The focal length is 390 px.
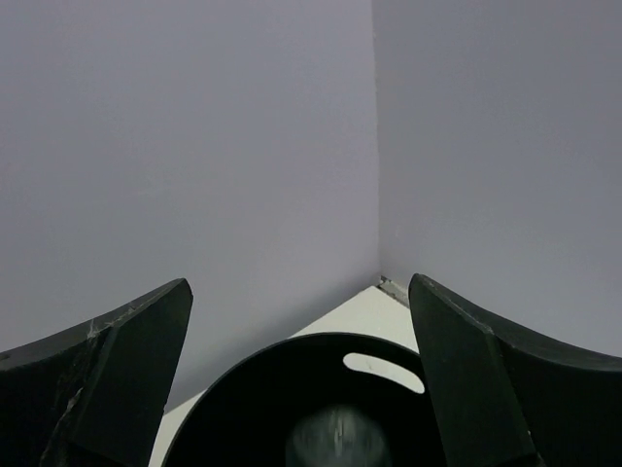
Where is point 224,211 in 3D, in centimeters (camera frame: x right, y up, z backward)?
(-11.5, 3.2, -49.6)

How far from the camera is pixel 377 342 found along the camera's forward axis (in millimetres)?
291

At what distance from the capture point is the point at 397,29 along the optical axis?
0.52 meters

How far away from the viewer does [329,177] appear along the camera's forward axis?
23.16 inches

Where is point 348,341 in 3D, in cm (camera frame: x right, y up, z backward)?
(2.8, -8.2, -29.7)

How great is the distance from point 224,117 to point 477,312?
412 mm

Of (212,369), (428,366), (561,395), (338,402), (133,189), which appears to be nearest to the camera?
(561,395)

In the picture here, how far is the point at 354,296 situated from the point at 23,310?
0.51 metres

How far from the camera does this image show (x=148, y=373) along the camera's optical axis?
0.363 feet

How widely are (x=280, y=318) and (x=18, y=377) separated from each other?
57.7 cm

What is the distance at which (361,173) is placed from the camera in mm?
626

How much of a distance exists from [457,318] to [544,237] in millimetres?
449

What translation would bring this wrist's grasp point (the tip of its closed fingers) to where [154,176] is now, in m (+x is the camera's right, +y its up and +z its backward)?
(-0.171, 0.086, -0.276)

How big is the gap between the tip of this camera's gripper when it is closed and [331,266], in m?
0.52

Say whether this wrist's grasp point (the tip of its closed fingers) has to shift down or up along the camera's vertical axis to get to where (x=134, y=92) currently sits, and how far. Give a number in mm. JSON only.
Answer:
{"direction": "up", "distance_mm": 164}

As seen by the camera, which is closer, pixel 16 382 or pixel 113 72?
pixel 16 382

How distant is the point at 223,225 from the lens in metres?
0.50

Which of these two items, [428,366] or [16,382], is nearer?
[16,382]

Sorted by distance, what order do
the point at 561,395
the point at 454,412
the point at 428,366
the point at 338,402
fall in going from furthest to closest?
the point at 338,402, the point at 428,366, the point at 454,412, the point at 561,395

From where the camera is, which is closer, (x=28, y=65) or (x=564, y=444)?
(x=564, y=444)

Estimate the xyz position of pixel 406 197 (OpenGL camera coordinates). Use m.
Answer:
(0.155, 0.063, -0.636)

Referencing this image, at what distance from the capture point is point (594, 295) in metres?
0.45

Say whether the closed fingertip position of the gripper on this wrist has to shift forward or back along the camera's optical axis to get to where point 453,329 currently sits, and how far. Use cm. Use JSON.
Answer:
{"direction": "back", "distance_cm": 4.6}

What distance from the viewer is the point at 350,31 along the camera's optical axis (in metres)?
0.52

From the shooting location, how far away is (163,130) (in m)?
0.41

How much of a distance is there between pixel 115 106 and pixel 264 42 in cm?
18.5

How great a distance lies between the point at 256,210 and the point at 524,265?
1.210 feet
